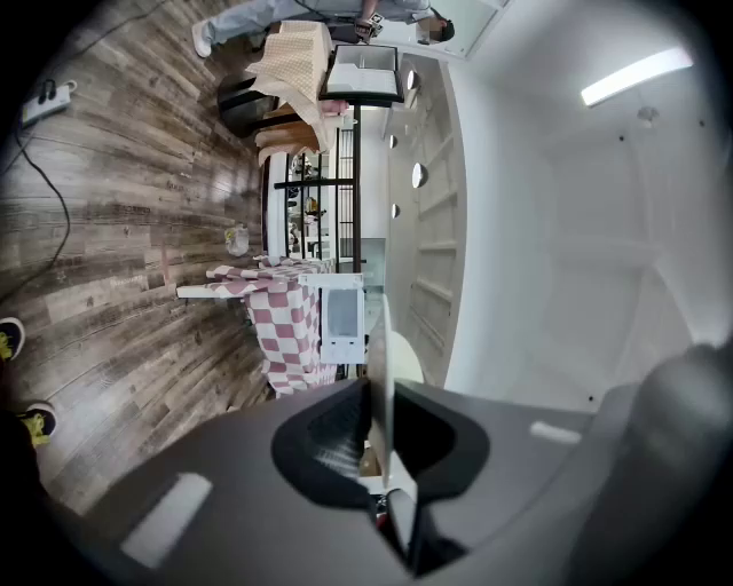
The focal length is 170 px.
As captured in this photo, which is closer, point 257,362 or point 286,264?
point 286,264

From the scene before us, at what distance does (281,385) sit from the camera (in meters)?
0.75

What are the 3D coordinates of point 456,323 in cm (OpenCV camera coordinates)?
(115.4, 41.2, 211.5)

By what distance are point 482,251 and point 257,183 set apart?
266.1cm

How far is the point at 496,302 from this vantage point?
81.35 inches

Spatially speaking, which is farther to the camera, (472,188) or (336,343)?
(472,188)

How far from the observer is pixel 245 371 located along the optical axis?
50.71 inches

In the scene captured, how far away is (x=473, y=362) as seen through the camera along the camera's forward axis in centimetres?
228.7

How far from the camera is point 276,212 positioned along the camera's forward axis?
5.515 ft

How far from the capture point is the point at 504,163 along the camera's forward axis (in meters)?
1.61

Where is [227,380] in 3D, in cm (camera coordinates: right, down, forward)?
(-110.3, 69.2, 103.8)

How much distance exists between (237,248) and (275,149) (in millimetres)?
1076

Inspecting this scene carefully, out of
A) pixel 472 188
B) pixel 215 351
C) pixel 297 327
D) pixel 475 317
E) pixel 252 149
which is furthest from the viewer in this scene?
pixel 475 317

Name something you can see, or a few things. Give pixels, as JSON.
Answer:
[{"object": "white round plate", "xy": [378, 367]}]

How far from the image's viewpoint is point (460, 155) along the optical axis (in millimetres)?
1645

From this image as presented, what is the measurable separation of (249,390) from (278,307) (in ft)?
4.15

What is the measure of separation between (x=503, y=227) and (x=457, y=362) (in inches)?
77.50

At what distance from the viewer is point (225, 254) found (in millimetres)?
1095
